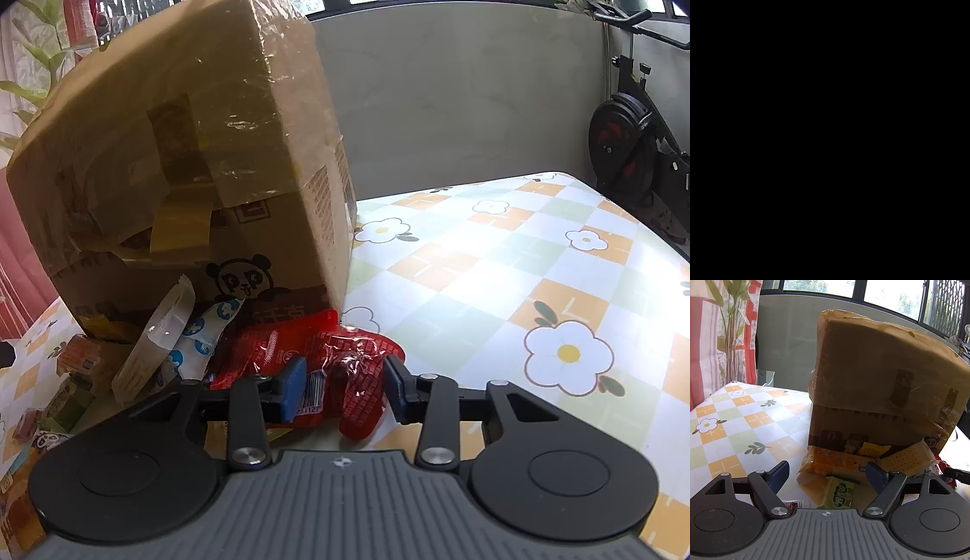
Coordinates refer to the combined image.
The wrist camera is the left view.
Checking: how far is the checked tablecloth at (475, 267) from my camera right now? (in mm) 236 millimeters, roughly.
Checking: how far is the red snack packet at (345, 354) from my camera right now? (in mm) 138 millimeters, roughly.
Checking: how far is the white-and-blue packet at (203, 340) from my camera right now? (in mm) 172 millimeters, roughly.
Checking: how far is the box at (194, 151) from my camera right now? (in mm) 151 millimeters, roughly.
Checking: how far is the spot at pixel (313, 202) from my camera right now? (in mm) 182 millimeters, roughly.
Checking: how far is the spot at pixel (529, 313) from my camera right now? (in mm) 180 millimeters, roughly.
